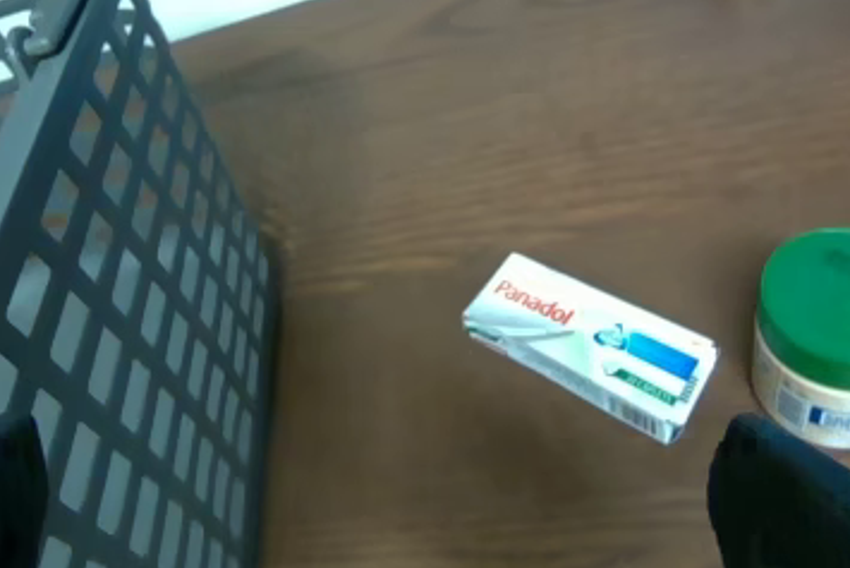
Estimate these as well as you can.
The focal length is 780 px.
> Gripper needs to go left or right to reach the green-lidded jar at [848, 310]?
I'd say right.
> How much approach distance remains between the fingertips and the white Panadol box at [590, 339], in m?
Roughly 0.246 m.
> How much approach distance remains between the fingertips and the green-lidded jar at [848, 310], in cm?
18.3 cm along the approach axis.
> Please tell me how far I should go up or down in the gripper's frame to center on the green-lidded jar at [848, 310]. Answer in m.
In the gripper's frame, the vertical correction needed to align with the green-lidded jar at [848, 310] is 0.110 m down.
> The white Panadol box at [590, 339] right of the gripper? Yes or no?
Yes.
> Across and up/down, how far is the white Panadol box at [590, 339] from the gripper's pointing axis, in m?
Move the gripper 0.107 m right and 0.172 m down.
